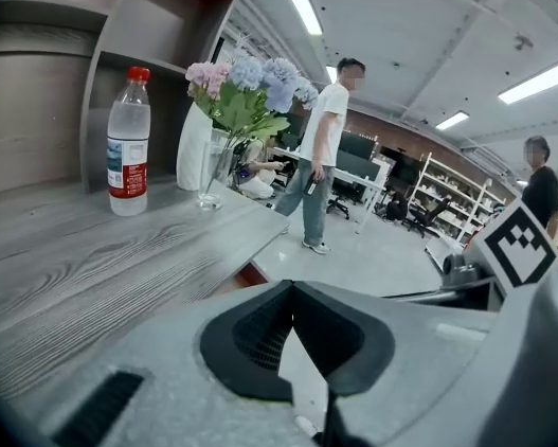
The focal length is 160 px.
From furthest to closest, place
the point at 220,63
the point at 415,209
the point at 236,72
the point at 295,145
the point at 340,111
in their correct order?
the point at 415,209
the point at 295,145
the point at 340,111
the point at 220,63
the point at 236,72

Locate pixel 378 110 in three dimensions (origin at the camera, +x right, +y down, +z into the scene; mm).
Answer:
(2845, -3203, 3400)

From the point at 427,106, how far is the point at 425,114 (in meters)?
0.487

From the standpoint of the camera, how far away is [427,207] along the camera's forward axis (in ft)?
10.827

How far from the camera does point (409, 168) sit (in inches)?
131.65

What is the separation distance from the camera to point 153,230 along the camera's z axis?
217mm

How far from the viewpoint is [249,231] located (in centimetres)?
29.7

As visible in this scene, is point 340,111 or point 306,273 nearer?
point 340,111

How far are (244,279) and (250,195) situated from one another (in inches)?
68.53

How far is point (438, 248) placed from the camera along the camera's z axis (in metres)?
1.958

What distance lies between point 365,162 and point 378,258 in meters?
1.242

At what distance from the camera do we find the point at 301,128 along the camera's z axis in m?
2.133

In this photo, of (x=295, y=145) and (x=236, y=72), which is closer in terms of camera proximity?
(x=236, y=72)

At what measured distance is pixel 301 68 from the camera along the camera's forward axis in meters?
2.800

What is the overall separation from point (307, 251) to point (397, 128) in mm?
4648

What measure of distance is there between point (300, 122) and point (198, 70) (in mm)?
2309

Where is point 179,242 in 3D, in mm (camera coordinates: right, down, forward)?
(-146, 30, 219)

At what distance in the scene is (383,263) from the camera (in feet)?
5.448

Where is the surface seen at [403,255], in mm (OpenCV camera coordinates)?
(1785, 516, 1930)

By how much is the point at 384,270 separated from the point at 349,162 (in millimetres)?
1413

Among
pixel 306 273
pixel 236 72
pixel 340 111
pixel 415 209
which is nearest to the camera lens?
pixel 236 72

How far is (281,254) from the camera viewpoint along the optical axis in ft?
4.554

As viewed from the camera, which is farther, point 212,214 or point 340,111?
point 340,111
